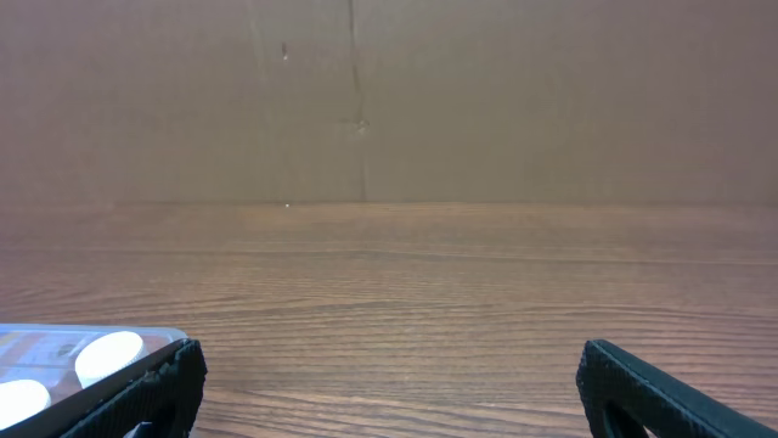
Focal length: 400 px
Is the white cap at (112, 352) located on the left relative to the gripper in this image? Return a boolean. true
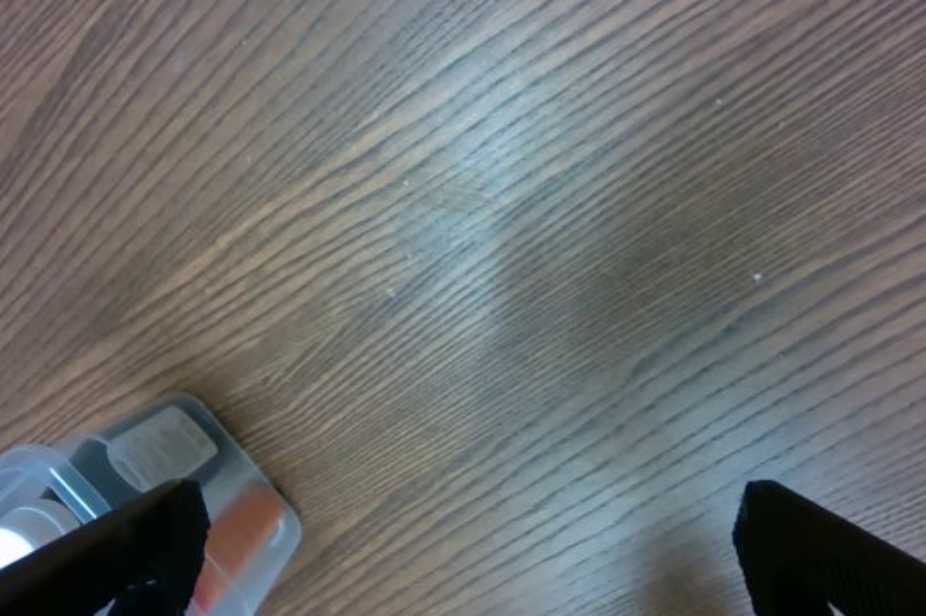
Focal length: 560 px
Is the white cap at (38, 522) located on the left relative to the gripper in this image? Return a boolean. true
